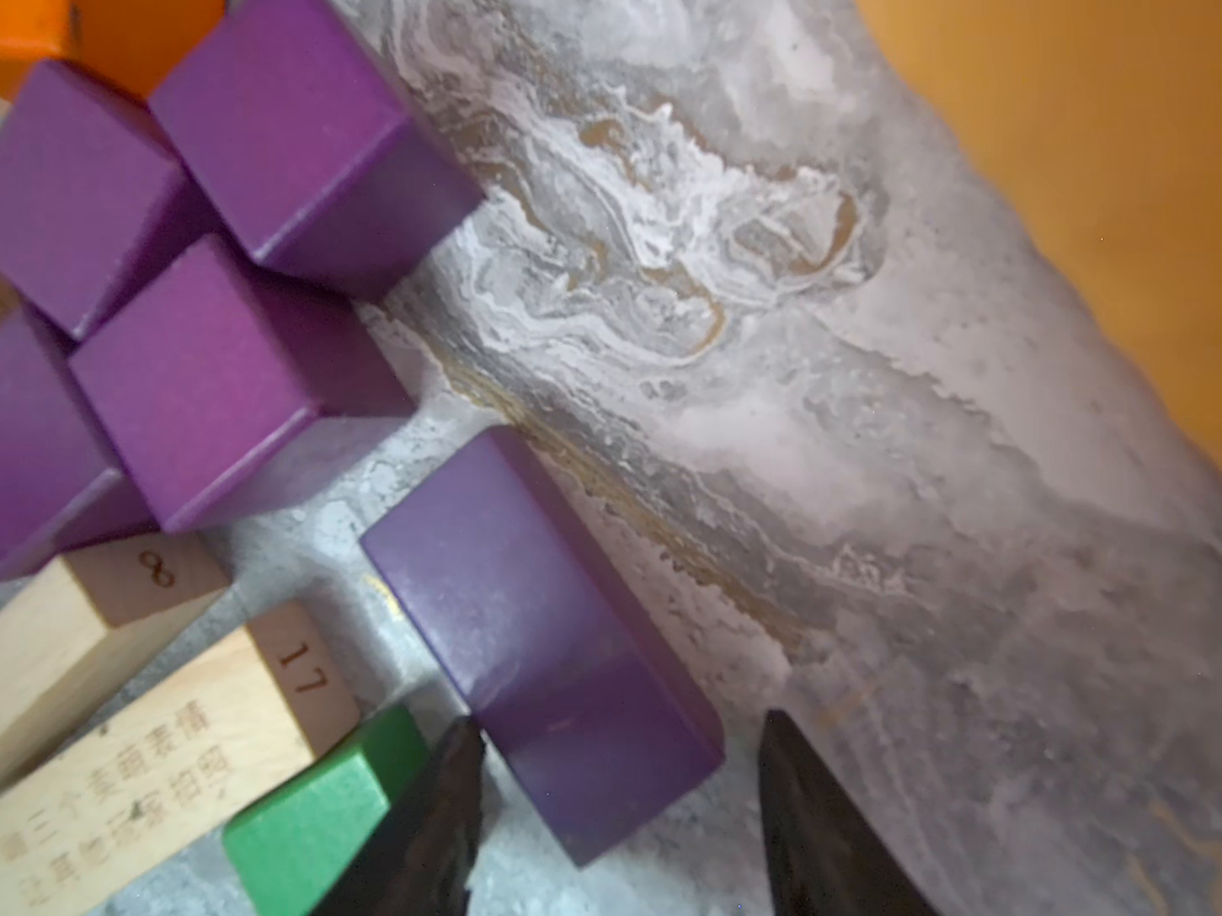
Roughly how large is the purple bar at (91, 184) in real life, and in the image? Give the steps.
True span ≈ 3.1 cm
Edge pixels: (6, 278), (152, 119)
Apparent span = sqrt((152 - 6)^2 + (278 - 119)^2) = 216 px
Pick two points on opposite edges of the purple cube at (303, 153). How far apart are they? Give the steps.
True span ≈ 2.9 cm
Edge pixels: (225, 218), (391, 82)
Apparent span = sqrt((391 - 225)^2 + (218 - 82)^2) = 215 px
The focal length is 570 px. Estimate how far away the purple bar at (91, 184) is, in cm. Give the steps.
Depth = focal length * true span / apparent span = 570 * 3.1 / 216 = 8.2 cm
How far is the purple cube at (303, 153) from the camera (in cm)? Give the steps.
Depth = focal length * true span / apparent span = 570 * 2.9 / 215 = 7.7 cm
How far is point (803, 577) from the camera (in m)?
0.098
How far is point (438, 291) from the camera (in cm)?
10.6
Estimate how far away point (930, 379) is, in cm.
9.5
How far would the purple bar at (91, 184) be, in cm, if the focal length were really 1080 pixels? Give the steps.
Depth = focal length * true span / apparent span = 1080 * 3.1 / 216 = 15.5 cm
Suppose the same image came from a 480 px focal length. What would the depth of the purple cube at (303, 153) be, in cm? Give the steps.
Depth = focal length * true span / apparent span = 480 * 2.9 / 215 = 6.5 cm
